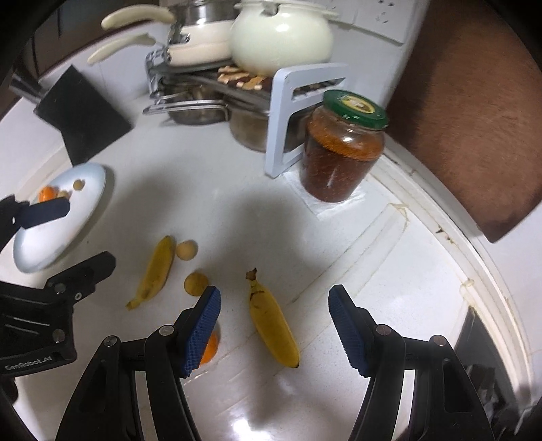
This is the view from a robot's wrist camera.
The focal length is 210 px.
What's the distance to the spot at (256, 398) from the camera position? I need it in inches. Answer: 6.6 in
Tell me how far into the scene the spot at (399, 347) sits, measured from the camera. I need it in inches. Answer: 2.4 in
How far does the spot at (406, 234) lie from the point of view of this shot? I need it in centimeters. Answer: 29.1 cm
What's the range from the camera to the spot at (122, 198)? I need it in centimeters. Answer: 27.0 cm
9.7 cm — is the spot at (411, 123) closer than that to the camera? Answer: no
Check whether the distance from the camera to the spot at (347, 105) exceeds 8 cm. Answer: yes
